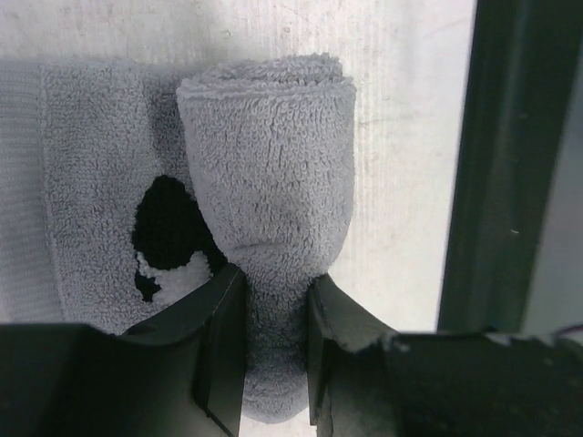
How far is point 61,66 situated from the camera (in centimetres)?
10.7

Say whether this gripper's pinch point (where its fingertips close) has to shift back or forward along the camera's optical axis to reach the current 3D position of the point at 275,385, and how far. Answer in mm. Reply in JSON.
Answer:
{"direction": "back", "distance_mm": 24}

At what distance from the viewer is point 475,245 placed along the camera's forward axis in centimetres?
26.7

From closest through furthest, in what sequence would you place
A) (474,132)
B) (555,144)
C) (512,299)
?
(474,132) < (555,144) < (512,299)

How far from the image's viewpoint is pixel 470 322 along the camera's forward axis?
0.973 feet

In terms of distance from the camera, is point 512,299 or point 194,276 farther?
point 512,299

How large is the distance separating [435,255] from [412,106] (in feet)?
0.339

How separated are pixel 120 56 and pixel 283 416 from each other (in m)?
0.137

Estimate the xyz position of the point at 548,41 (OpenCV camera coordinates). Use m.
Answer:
(0.180, -0.126, 0.246)

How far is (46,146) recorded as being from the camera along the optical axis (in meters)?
0.111

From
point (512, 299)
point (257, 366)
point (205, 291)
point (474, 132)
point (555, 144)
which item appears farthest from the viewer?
point (512, 299)

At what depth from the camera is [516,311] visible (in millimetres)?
342

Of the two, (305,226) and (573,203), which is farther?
(573,203)

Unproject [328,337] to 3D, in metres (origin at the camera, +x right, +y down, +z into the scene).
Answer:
(0.007, 0.022, 0.067)

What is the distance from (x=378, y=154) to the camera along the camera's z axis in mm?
188

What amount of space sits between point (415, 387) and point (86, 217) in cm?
12.3

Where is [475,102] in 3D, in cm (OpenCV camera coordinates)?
(11.6, -7.5, 22.1)

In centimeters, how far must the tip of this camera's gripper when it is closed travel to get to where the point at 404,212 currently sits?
9.9

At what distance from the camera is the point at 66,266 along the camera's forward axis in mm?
123

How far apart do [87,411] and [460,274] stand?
27.4 cm

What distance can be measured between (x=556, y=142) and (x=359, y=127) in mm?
220

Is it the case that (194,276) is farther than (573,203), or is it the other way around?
(573,203)

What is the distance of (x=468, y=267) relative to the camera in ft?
0.886

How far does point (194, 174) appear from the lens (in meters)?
0.111

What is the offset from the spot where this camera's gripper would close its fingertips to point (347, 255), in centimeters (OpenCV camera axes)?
(3.7, 0.1, 4.6)

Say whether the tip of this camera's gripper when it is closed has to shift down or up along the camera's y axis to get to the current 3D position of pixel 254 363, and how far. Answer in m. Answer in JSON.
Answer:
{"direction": "down", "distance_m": 0.033}

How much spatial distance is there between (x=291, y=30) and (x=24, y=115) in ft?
0.326
